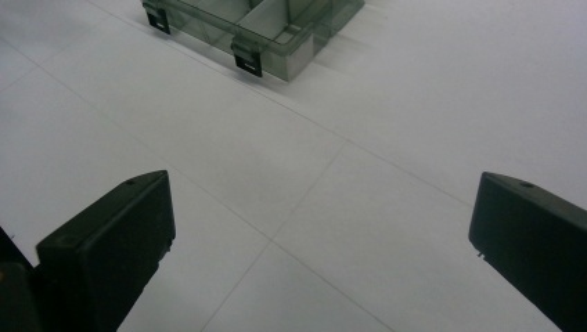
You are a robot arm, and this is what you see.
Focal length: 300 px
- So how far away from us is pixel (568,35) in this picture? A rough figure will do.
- Around 0.26 meters.
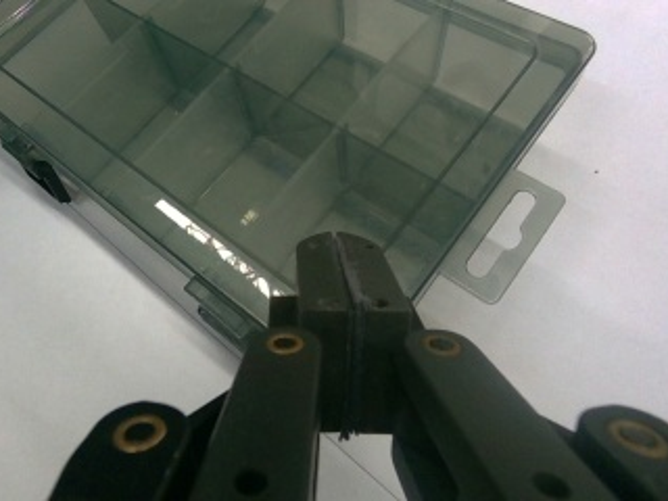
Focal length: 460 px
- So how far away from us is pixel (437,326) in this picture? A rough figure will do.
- Around 0.16 meters.
